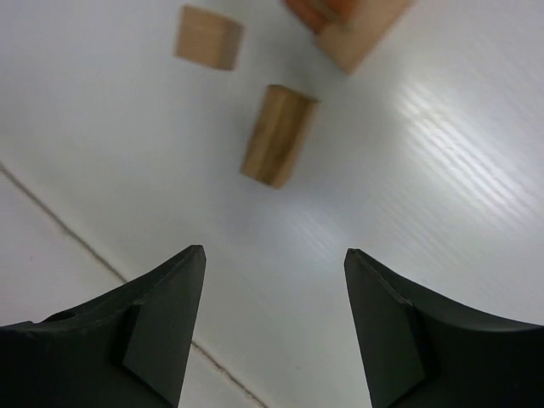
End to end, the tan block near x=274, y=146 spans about 5.9 cm.
